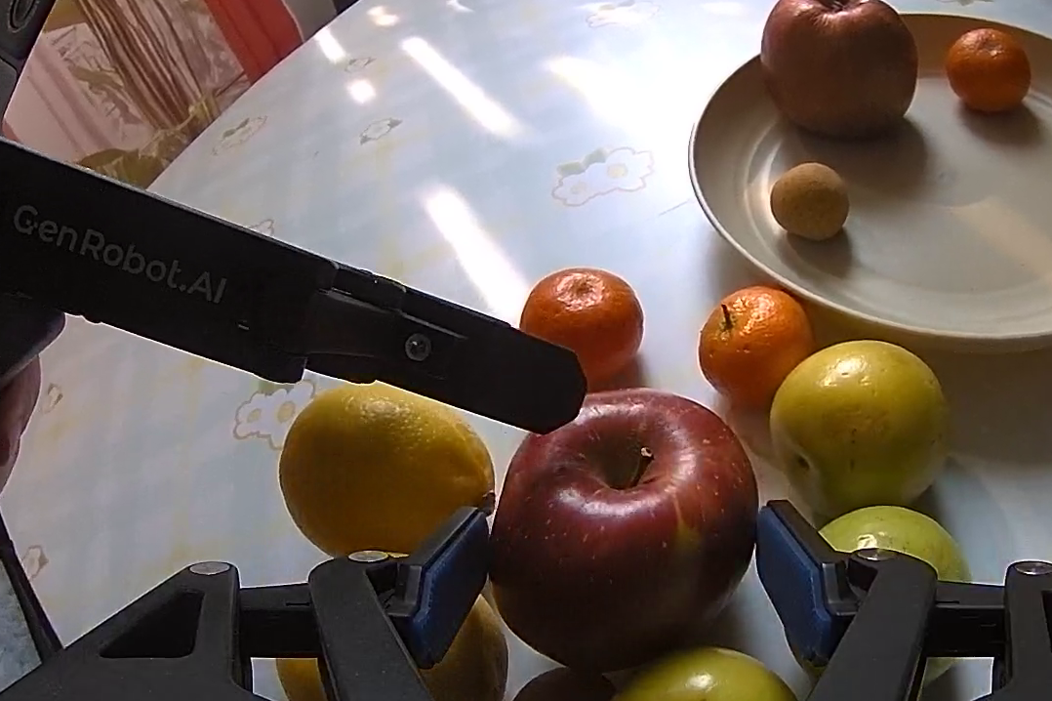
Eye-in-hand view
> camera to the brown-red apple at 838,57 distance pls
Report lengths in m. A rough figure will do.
About 0.25 m from the camera.
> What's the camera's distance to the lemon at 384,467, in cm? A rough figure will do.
18 cm or so.
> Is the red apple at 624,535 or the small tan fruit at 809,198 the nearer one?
Should be the red apple.
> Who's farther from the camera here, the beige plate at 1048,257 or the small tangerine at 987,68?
I think the small tangerine.
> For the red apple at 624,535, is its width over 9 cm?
no
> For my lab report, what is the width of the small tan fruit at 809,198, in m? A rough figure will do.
About 0.03 m.
